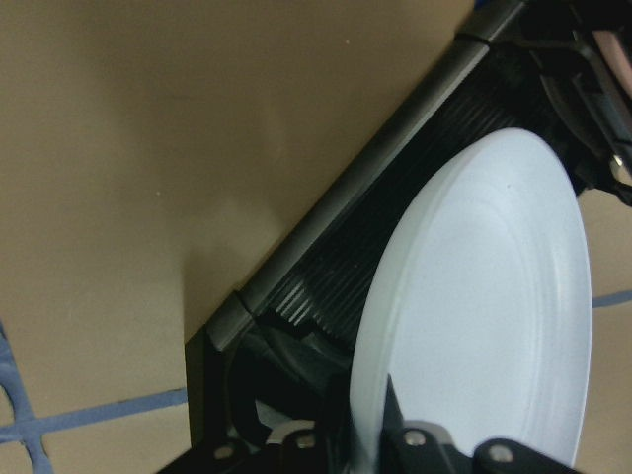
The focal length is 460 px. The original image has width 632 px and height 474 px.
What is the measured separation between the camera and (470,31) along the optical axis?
0.669ft

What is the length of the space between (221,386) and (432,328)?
0.09 metres

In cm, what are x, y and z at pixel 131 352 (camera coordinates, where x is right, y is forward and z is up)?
(-9.1, 22.4, -5.5)

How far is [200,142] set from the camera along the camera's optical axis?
200 mm

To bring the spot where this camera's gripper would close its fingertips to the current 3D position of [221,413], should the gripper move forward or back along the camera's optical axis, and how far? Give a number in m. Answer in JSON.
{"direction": "forward", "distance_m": 0.020}

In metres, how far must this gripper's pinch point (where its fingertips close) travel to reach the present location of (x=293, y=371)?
0.06

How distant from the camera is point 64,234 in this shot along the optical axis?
7.71 inches

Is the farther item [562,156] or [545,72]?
[562,156]

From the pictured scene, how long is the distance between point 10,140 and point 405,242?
15.6cm

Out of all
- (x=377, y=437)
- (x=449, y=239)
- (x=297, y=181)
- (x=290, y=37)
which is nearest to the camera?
(x=377, y=437)

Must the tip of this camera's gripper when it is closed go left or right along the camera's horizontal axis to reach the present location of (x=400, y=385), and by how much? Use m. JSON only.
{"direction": "right", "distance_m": 0.019}

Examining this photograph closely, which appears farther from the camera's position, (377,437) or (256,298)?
(256,298)

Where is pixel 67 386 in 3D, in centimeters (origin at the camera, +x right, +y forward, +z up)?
(-12.1, 22.0, -7.1)

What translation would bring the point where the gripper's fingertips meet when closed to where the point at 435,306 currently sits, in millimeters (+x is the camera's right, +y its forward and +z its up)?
(34, 21, 31)

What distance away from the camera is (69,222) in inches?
7.67

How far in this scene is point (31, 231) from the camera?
7.53 inches

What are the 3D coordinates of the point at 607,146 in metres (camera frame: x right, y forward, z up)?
(0.130, 0.206, 0.042)

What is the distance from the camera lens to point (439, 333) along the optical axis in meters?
0.19

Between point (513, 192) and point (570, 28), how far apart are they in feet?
0.23

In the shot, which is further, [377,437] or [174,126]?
[174,126]

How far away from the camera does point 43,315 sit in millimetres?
205

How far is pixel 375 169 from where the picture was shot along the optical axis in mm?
211

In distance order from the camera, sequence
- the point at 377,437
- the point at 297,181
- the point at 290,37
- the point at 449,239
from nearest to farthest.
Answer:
1. the point at 377,437
2. the point at 449,239
3. the point at 290,37
4. the point at 297,181

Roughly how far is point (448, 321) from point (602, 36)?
124mm

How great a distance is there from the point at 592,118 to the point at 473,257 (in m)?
0.08

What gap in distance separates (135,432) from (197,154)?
15.0cm

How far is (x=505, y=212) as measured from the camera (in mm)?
191
